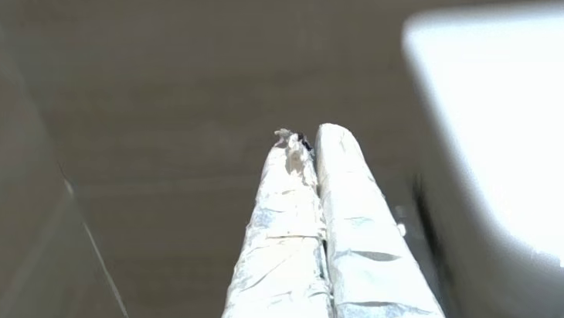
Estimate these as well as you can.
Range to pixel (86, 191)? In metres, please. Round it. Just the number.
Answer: 0.44
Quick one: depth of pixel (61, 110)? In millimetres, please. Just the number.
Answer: 391
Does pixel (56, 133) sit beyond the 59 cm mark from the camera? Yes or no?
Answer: No.
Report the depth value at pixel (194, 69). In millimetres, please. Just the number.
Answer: 374
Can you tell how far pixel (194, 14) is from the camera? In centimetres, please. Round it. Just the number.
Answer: 35
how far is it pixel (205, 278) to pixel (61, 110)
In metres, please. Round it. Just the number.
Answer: 0.23
